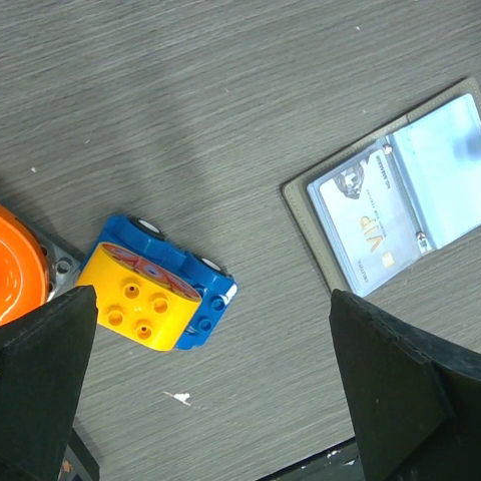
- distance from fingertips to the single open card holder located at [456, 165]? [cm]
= 24.3
